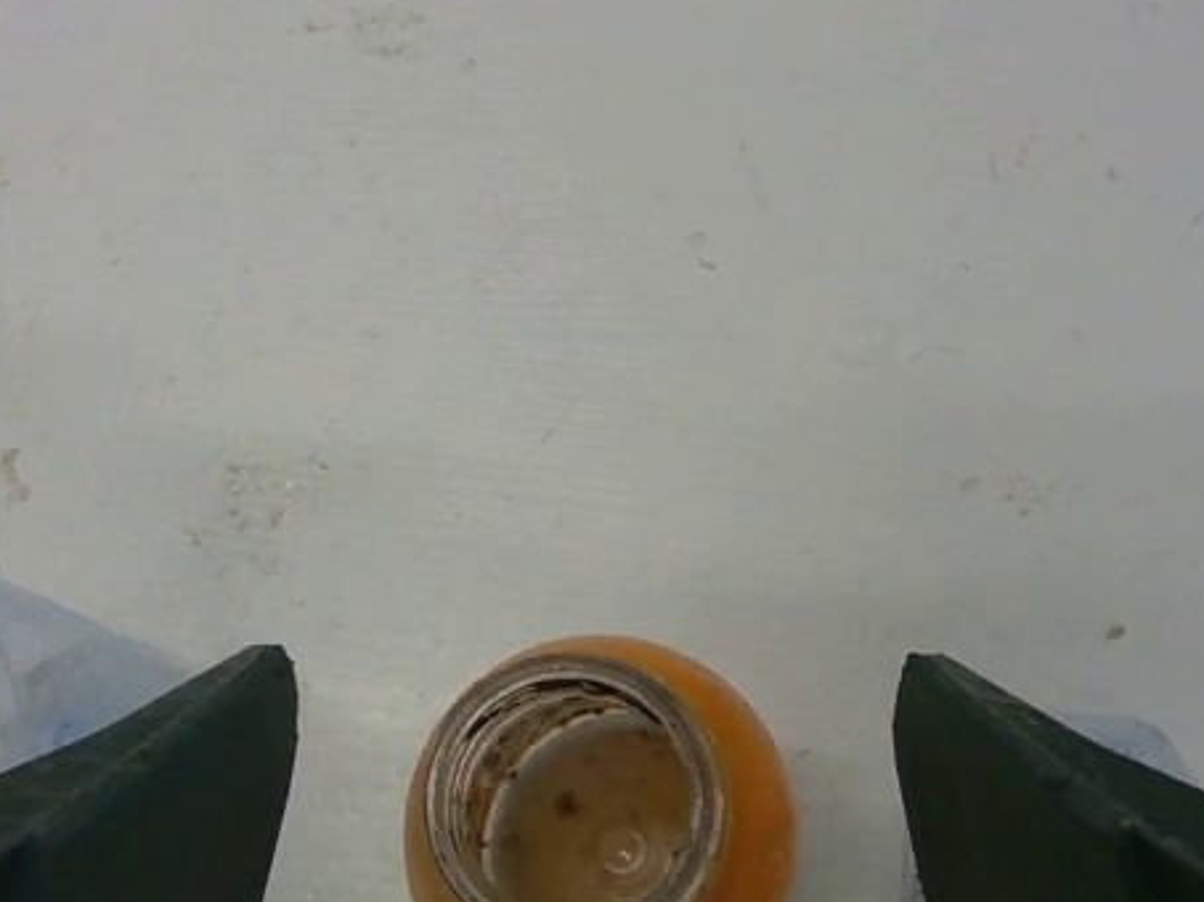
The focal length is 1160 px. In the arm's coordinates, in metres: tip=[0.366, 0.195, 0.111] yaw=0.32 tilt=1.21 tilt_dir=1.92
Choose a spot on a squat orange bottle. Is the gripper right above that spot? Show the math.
Squat orange bottle: at (600, 829)
Spot straight below the gripper: (593, 673)
Gap right in the picture ≈ 0.001 m
Gap up in the picture ≈ -0.019 m
Picture right, in the arm's axes = (cos(yaw), sin(yaw)) = (cos(0.32), sin(0.32)) = (0.949, 0.315)
Picture up, in the arm's axes = (-sin(yaw), cos(yaw)) = (-0.315, 0.949)
Move = gap right × picture right + gap up × picture up = 0.001 × (0.949, 0.315) + (-0.019) × (-0.315, 0.949) = (0.007, -0.018) m
Target = tip + move = (0.366, 0.195) + (0.007, -0.018) = (0.373, 0.177) m
Distance to move = √(0.007² + (-0.018)²) = 0.019 m
Lined up (within 0.02 m)? 0.019 < 0.02, so yes
